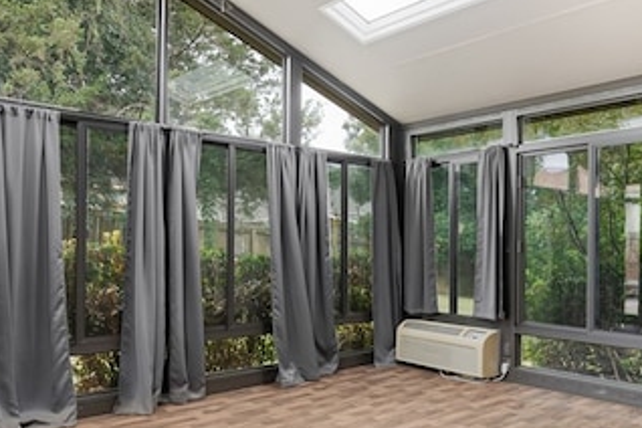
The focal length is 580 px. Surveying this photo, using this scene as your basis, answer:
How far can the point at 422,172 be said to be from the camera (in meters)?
5.81

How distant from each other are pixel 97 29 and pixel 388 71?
2402 millimetres

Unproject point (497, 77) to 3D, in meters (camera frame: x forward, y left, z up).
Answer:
(4.83, -1.50, 1.15)

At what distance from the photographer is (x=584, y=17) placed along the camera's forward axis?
3.83 m

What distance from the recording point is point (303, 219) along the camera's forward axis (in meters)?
5.30

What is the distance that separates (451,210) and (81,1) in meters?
3.64

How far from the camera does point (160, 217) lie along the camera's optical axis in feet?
14.6

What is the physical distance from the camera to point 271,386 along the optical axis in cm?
502

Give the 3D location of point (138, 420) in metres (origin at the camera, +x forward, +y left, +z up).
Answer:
(4.07, 1.26, -1.44)

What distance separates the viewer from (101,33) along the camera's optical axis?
4.43 m

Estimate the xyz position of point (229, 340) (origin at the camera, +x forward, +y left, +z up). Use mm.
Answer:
(5041, 780, -1096)

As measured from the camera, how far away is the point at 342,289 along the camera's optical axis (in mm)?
5728

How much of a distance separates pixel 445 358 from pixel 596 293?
149 cm

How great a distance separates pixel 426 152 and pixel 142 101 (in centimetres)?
293

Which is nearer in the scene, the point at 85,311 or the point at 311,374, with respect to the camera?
the point at 85,311

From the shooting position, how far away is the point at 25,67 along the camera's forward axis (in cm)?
412

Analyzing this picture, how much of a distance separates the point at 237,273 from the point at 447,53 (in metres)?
2.57

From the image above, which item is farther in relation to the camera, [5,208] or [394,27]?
[394,27]

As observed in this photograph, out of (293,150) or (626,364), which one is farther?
(293,150)

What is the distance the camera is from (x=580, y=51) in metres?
4.17

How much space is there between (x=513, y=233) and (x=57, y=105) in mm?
3790
